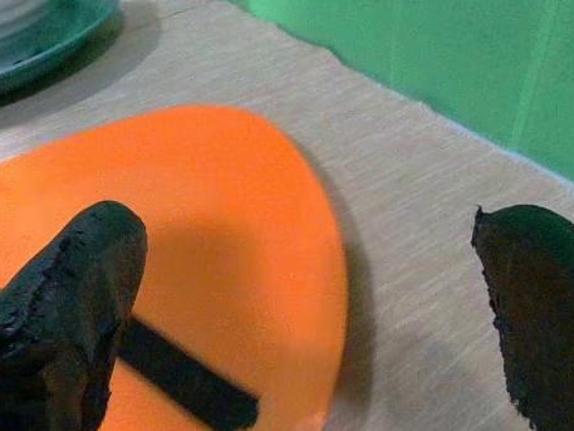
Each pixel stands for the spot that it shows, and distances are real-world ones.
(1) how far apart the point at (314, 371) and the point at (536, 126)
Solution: about 14.7 centimeters
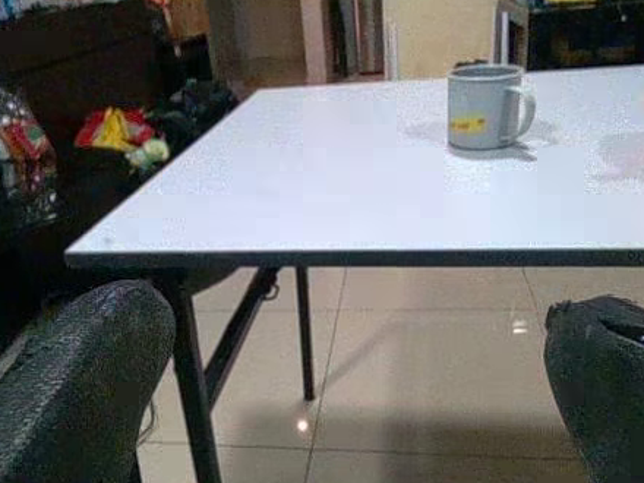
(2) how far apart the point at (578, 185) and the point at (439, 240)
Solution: about 16.8 centimeters
